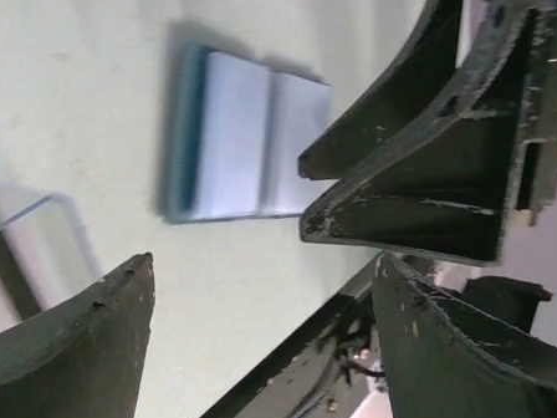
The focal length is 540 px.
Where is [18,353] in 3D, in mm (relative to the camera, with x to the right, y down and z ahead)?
(-39, 22, 80)

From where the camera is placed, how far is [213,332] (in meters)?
0.356

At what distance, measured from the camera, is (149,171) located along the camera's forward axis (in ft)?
0.967

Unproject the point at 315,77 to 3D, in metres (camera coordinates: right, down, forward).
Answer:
(0.028, -0.101, 0.411)

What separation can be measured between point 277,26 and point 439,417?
31.7 cm

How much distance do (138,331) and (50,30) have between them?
0.170m

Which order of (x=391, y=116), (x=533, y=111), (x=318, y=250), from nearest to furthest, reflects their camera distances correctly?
(x=533, y=111) < (x=391, y=116) < (x=318, y=250)

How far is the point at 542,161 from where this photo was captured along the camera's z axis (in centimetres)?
19.8

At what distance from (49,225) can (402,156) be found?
0.165 metres

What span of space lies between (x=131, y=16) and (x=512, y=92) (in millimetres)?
189

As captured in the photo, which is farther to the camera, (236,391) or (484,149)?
(236,391)

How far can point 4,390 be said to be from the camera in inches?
2.57

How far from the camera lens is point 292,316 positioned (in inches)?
16.95

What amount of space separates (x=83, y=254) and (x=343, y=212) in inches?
5.41

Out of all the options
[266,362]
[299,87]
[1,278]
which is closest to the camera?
[1,278]

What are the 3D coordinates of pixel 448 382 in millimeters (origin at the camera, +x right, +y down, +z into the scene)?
(28, 29, 90)

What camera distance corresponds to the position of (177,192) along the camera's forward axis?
0.301 m

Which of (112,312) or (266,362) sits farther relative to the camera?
(266,362)

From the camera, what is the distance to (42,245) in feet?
0.821

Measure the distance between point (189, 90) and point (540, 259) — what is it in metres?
0.659

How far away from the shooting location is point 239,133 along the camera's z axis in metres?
0.325

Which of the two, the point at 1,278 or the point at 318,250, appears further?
the point at 318,250

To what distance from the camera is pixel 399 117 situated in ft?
0.860
